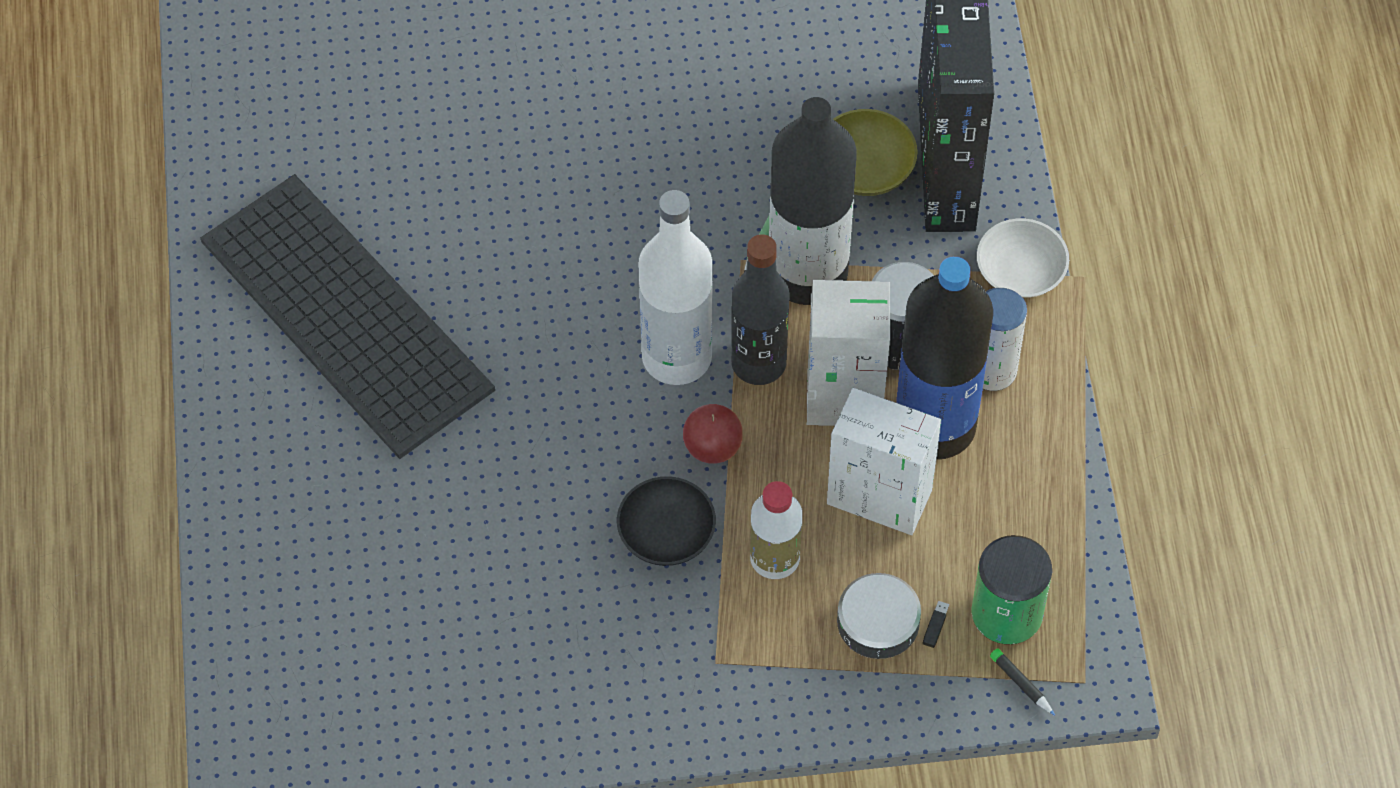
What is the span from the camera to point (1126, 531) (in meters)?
4.358

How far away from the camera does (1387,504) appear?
14.361 feet

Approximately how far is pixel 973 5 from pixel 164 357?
155.2 centimetres

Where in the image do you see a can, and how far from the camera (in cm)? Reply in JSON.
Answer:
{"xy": [1004, 338], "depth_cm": 336.8}

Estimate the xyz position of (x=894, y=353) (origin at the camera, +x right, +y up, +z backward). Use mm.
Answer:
(208, 43, -3447)

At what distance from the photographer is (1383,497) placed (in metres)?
4.383

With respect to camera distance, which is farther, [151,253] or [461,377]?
[151,253]

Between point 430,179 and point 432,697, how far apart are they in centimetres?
63.3

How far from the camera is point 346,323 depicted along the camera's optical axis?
3494 mm

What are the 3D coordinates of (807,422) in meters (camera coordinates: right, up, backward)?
(0.115, -0.030, -3.443)

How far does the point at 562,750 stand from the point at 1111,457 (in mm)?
1375

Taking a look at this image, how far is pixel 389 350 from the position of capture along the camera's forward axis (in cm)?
347.7

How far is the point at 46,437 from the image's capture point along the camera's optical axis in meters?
4.434

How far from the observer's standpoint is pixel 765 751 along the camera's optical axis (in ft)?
10.707

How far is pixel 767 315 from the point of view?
3.350 metres

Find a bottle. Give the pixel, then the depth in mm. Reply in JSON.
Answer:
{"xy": [812, 199], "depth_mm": 3339}

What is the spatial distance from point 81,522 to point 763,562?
1375 millimetres

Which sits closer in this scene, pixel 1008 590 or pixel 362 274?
pixel 1008 590

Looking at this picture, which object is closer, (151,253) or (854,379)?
(854,379)
